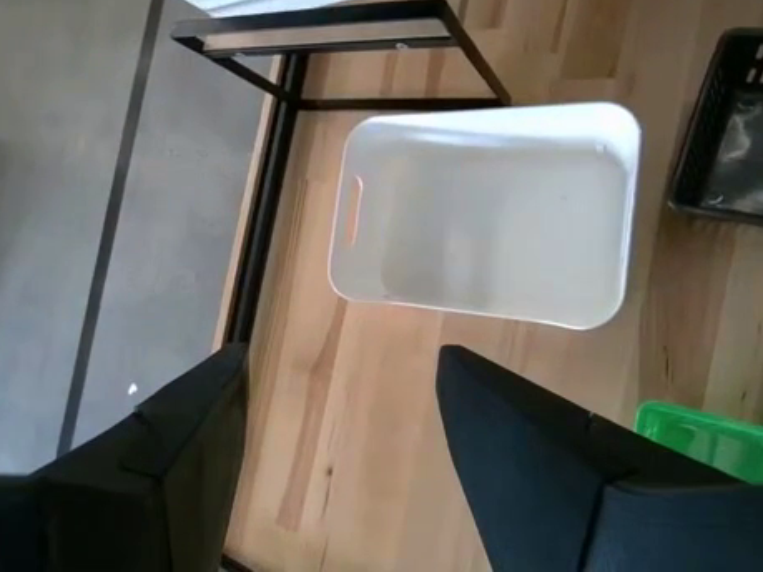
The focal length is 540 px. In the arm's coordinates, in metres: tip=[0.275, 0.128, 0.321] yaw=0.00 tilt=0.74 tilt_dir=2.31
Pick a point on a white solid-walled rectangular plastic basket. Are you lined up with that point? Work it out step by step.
White solid-walled rectangular plastic basket: at (484, 212)
Spot straight below the gripper: (566, 369)
Gap right in the picture ≈ -0.048 m
Gap up in the picture ≈ 0.125 m
Picture right, in the arm's axes = (cos(yaw), sin(yaw)) = (cos(0.00), sin(0.00)) = (1.000, 0.000)
Picture up, in the arm's axes = (-sin(yaw), cos(yaw)) = (0.000, 1.000)
Move = gap right × picture right + gap up × picture up = -0.048 × (1.000, 0.000) + 0.125 × (0.000, 1.000) = (-0.048, 0.125) m
New position = tip + move = (0.275, 0.128) + (-0.048, 0.125) = (0.227, 0.253) m
Length of the move = √((-0.048)² + 0.125²) = 0.134 m
Lined up (within 0.02 m)? 0.134 ≥ 0.02, so no
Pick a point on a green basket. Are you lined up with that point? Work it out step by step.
Green basket: at (760, 454)
Spot straight below the gripper: (566, 369)
Gap right in the picture ≈ 0.106 m
Gap up in the picture ≈ -0.053 m
Picture right, in the arm's axes = (cos(yaw), sin(yaw)) = (cos(0.00), sin(0.00)) = (1.000, 0.000)
Picture up, in the arm's axes = (-sin(yaw), cos(yaw)) = (0.000, 1.000)
Move = gap right × picture right + gap up × picture up = 0.106 × (1.000, 0.000) + (-0.053) × (0.000, 1.000) = (0.106, -0.053) m
New position = tip + move = (0.275, 0.128) + (0.106, -0.053) = (0.381, 0.075) m
Length of the move = √(0.106² + (-0.053)²) = 0.119 m
Lined up (within 0.02 m)? 0.119 ≥ 0.02, so no
